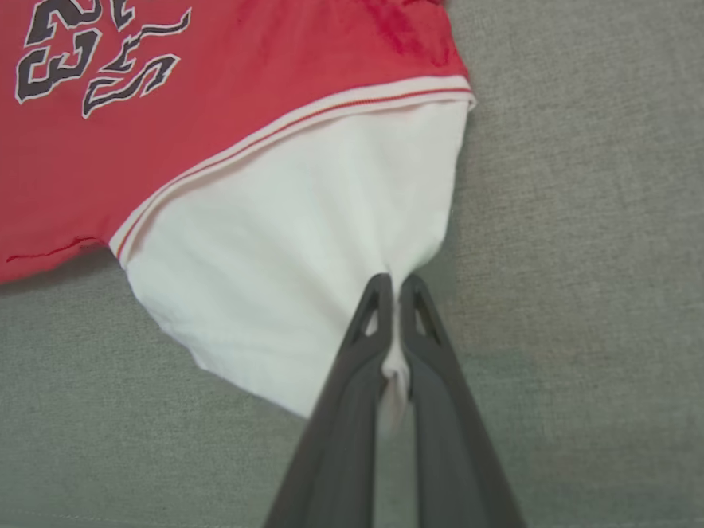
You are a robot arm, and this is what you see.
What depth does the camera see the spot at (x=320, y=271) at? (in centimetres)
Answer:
From the lens, the spot at (x=320, y=271) is about 14.1 cm away.
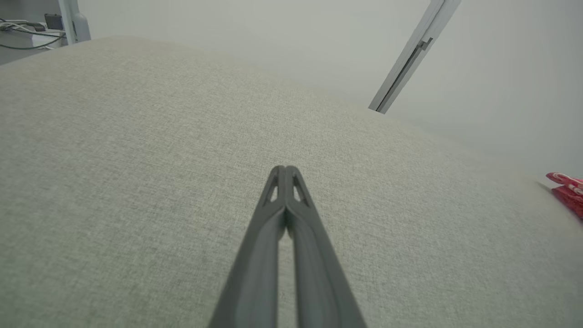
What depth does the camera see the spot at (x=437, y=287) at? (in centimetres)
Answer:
From the lens, the spot at (x=437, y=287) is about 17.9 cm away.
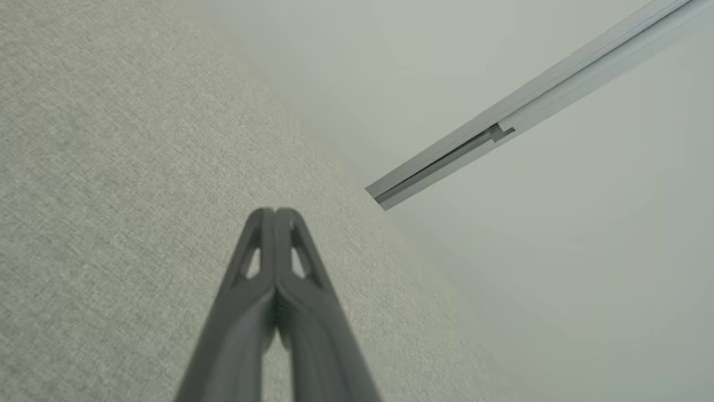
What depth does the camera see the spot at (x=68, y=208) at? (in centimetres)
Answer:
From the lens, the spot at (x=68, y=208) is about 16.4 cm away.
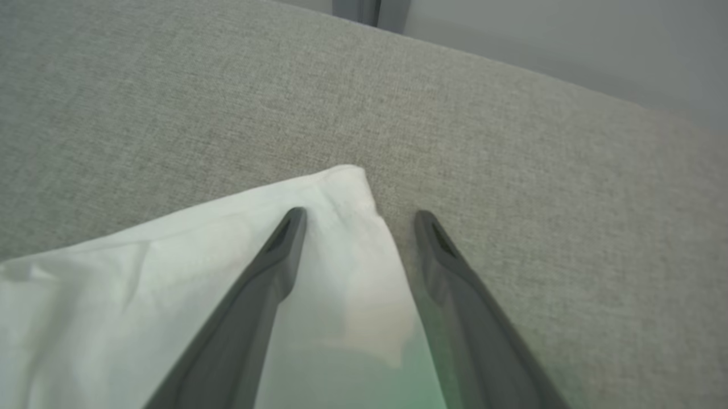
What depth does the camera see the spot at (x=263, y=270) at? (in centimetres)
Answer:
From the lens, the spot at (x=263, y=270) is about 7.5 cm away.
